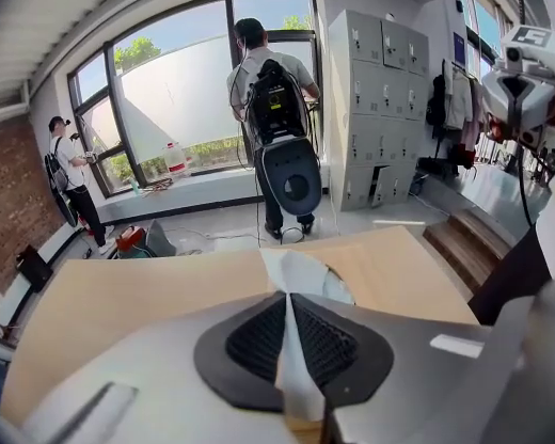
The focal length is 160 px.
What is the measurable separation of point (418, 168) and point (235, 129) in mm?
2551

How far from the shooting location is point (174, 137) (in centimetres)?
170.8

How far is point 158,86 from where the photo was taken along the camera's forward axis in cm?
131.9

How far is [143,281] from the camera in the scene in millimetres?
267

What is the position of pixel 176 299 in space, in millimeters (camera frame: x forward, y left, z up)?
(236, 171, -132)

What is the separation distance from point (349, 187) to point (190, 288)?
157.1 centimetres

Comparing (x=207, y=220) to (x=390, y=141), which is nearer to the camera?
(x=390, y=141)

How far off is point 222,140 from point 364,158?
1632mm

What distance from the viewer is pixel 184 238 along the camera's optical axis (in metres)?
1.62

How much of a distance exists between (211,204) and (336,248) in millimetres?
1939

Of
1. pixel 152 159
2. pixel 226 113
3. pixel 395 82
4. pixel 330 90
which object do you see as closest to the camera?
pixel 395 82

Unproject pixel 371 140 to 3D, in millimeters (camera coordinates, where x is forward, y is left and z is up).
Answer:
(1208, -844, 732)

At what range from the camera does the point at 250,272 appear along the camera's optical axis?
0.27 m

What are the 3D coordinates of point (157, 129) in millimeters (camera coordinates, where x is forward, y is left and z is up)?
(1614, 1550, 1158)

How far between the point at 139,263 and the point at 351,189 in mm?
1655

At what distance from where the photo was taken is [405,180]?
146.4 cm

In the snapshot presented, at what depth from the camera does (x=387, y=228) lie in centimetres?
29.6

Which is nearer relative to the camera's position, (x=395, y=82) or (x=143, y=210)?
(x=395, y=82)

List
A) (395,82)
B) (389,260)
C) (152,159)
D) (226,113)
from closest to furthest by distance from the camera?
(389,260)
(395,82)
(226,113)
(152,159)

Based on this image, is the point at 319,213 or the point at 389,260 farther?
the point at 319,213

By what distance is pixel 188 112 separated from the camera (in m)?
1.56

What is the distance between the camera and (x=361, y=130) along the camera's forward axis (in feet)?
3.81

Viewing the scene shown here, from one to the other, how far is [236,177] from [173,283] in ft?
5.51
